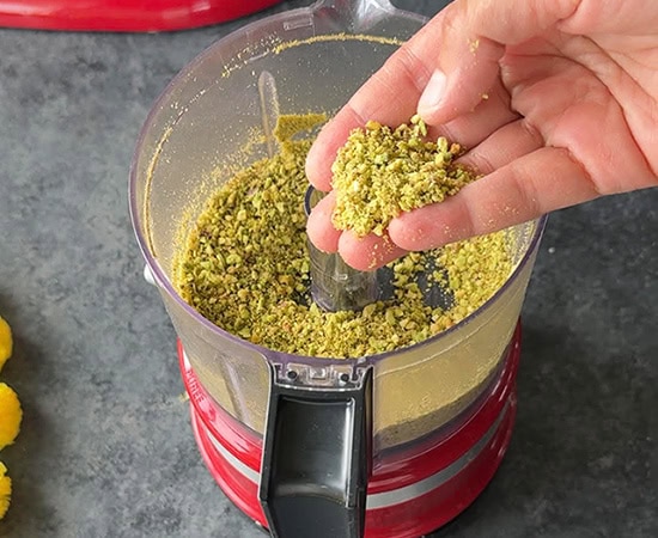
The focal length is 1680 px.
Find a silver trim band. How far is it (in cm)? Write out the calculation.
Pixel: (391, 494)
Edges: (236, 470), (487, 444)
Apparent span = √((487 - 236)² + (470 - 444)²) = 252 px
Physical span ≈ 10.0 cm
Distance = focal length · physical span / apparent span = 1680 · 10.0 / 252 = 66.7 cm
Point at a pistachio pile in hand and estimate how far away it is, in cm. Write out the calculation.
Pixel: (393, 175)
Edges: (336, 196), (461, 148)
Apparent span = √((461 - 336)² + (196 - 148)²) = 134 px
Physical span ≈ 4.9 cm
Distance = focal length · physical span / apparent span = 1680 · 4.9 / 134 = 61.4 cm
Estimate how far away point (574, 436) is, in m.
0.709
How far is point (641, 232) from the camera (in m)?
0.756
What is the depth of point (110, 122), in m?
0.810
